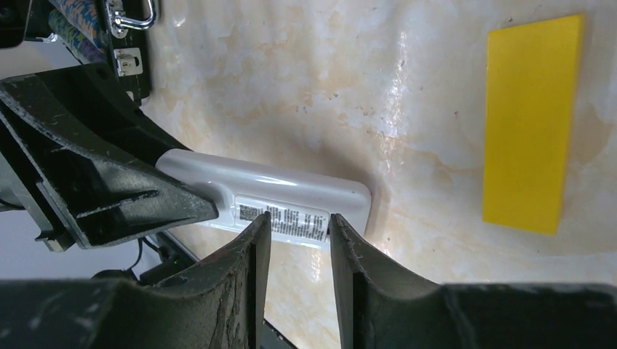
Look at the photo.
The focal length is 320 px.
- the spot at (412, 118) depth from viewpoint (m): 0.152
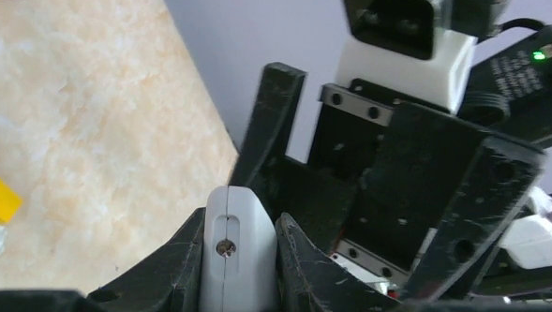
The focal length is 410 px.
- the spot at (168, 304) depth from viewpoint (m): 0.066
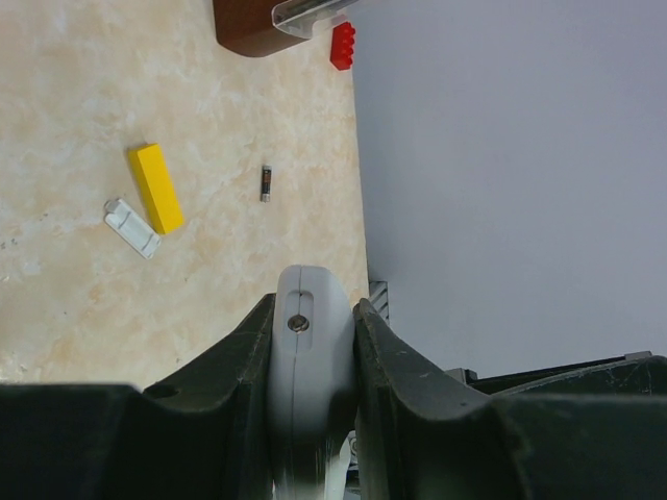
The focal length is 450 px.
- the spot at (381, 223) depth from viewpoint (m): 0.856
